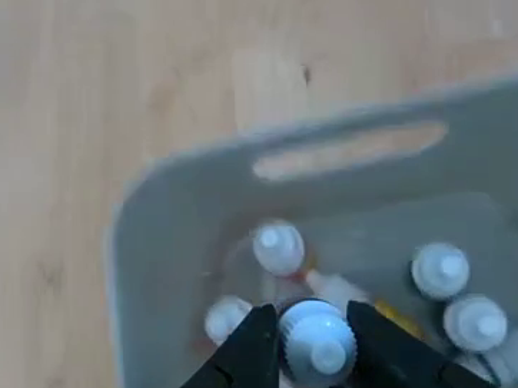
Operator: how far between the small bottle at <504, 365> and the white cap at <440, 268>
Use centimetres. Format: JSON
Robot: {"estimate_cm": 3.9}
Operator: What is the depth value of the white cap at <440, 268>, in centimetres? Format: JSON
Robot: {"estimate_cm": 16.7}
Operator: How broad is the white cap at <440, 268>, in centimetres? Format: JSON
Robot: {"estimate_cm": 2.0}
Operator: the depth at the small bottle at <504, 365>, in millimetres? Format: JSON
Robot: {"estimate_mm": 159}
